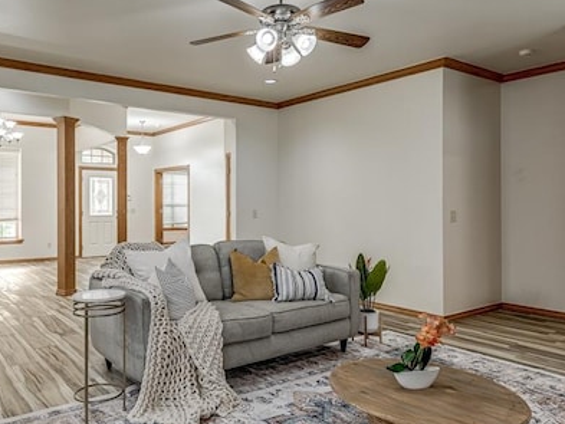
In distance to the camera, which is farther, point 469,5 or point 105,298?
point 469,5

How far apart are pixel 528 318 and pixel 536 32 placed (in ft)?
10.1

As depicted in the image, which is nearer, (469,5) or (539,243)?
(469,5)

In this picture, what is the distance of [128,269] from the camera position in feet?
11.1

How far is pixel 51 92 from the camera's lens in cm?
491

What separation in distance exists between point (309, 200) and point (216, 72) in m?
2.27

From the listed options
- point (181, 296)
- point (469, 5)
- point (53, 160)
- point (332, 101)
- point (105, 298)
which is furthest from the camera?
point (53, 160)

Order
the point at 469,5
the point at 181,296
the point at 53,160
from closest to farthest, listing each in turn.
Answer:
1. the point at 181,296
2. the point at 469,5
3. the point at 53,160

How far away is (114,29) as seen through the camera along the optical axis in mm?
3913

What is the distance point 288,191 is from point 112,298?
452 centimetres

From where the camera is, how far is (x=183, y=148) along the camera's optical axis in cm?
1000

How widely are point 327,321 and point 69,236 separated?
13.5ft

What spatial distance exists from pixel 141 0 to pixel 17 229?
7.71 m

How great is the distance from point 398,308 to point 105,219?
302 inches

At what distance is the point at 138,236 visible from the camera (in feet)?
36.6

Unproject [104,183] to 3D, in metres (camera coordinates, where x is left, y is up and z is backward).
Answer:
(4.29, 0.69, -10.89)

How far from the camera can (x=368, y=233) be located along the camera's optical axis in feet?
19.6

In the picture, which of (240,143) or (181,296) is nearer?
(181,296)

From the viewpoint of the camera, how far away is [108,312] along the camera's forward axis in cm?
314

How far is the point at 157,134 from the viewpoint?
10.9 m

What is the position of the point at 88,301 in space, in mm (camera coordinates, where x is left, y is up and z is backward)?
(1149, -526, -2674)

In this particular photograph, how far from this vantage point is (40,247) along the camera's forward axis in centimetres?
957

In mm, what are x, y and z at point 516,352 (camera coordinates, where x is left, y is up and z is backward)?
(-1962, -1199, -4358)
